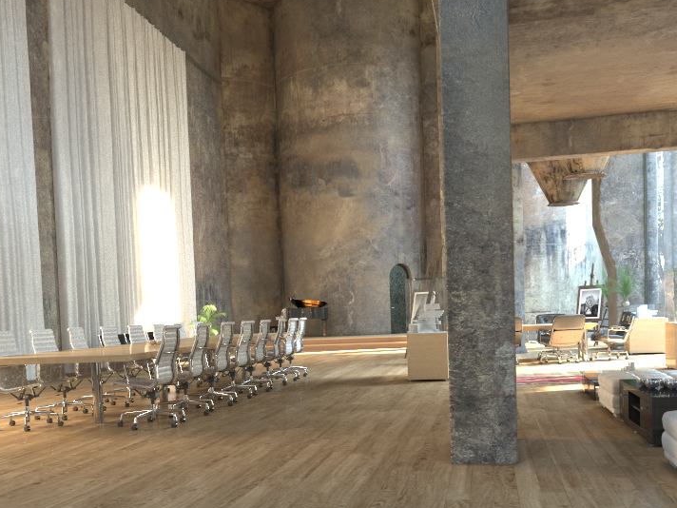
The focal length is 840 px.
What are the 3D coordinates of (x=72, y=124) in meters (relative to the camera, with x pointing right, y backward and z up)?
(-5.48, -17.52, 2.65)

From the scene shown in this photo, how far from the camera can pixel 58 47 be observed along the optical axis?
17255 millimetres

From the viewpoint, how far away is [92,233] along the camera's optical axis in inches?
710

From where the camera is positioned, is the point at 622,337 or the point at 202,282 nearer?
the point at 622,337

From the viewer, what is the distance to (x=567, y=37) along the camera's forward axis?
30.5 ft

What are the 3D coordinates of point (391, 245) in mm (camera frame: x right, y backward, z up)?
(1700, -27556, 230)

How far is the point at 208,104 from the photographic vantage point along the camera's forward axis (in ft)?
89.0

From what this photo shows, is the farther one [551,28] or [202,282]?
[202,282]

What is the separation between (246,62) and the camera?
29.1m

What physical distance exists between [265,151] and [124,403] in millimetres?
19420

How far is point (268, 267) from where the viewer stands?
29.0 m

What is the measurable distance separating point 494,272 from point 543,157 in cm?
800

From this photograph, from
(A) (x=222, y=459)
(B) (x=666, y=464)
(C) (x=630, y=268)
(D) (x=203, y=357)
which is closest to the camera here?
(B) (x=666, y=464)

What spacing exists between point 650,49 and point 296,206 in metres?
19.1

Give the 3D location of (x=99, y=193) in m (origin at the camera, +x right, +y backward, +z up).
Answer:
(-5.27, -18.53, 1.32)

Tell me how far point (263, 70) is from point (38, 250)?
606 inches

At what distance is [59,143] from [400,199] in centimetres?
1334

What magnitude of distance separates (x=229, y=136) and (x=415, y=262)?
7.47 meters

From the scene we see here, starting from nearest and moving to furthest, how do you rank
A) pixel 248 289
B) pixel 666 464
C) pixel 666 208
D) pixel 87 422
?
pixel 666 464 < pixel 87 422 < pixel 248 289 < pixel 666 208

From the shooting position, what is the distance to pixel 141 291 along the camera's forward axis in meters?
20.2

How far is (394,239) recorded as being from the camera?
90.6 feet

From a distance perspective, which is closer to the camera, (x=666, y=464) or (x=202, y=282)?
(x=666, y=464)

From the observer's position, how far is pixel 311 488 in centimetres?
498
